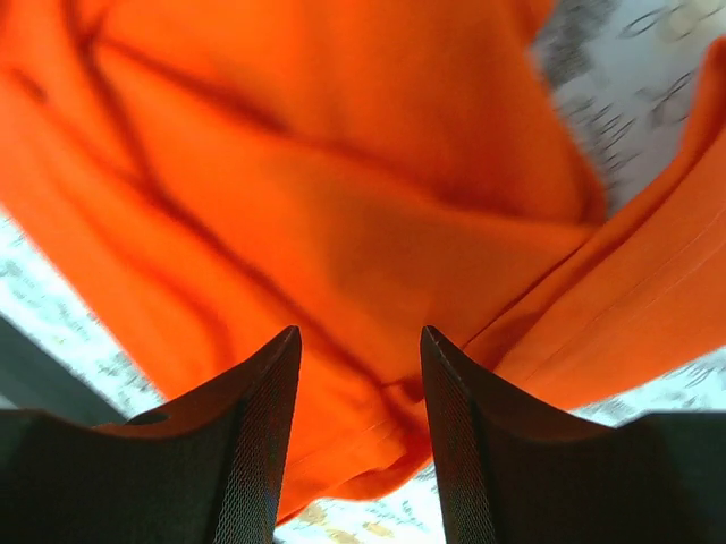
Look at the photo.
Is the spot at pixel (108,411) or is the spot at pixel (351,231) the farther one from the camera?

The spot at pixel (108,411)

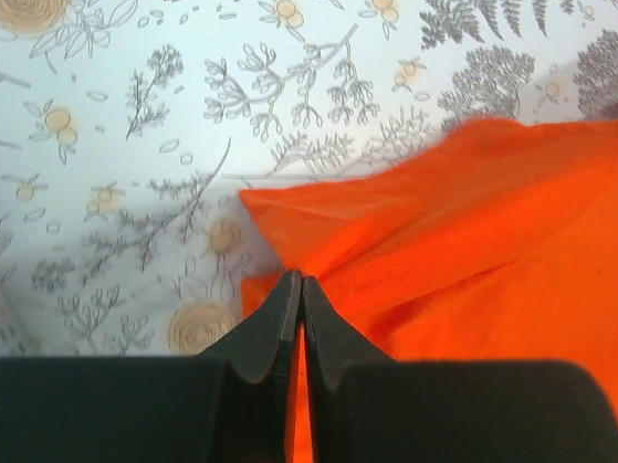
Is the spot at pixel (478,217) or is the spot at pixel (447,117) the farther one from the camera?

The spot at pixel (447,117)

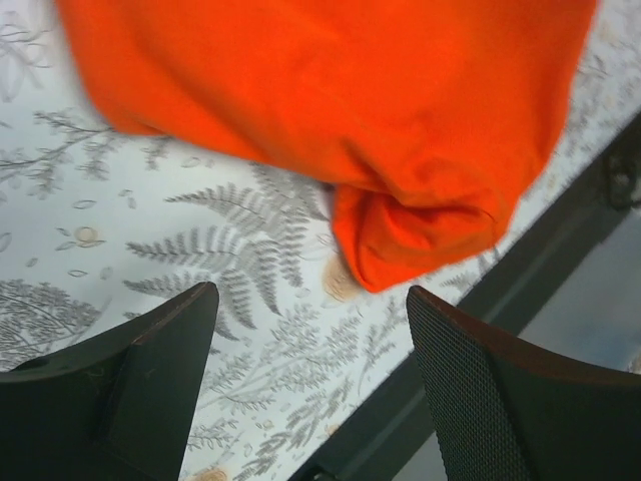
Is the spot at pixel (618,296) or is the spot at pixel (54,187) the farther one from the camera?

The spot at pixel (618,296)

